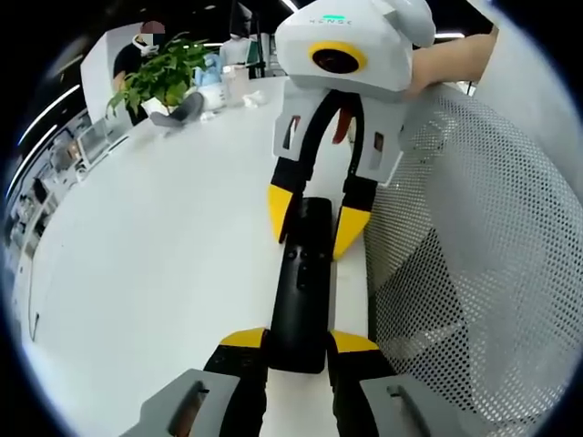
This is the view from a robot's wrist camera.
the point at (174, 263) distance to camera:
0.151 meters.
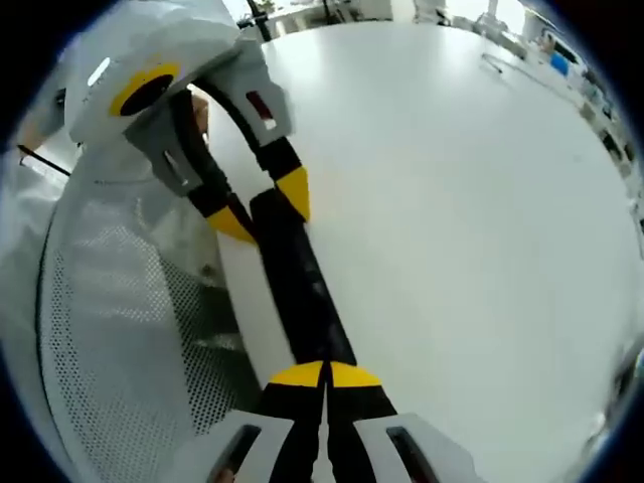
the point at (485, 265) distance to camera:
0.138 meters.
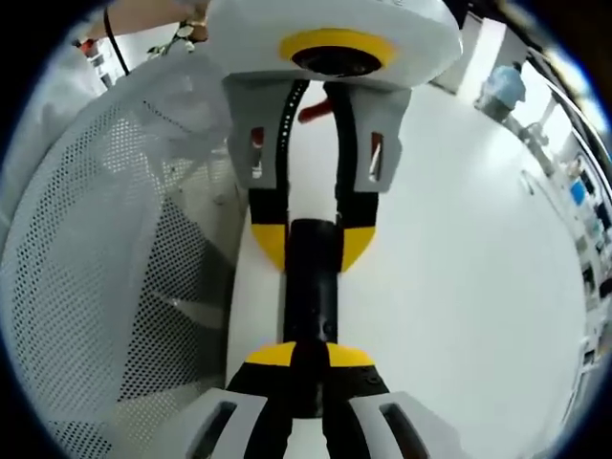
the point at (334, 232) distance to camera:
0.170 meters.
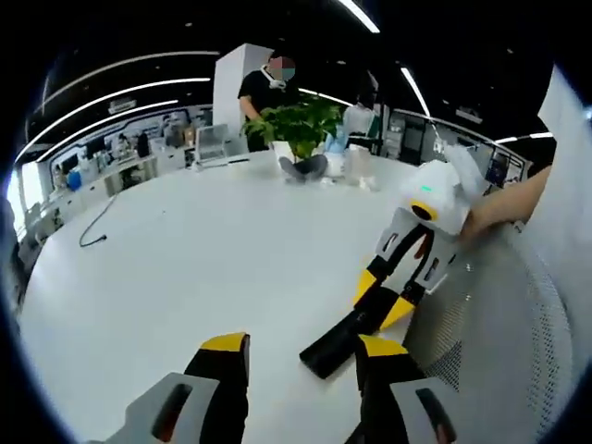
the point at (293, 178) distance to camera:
0.662 meters.
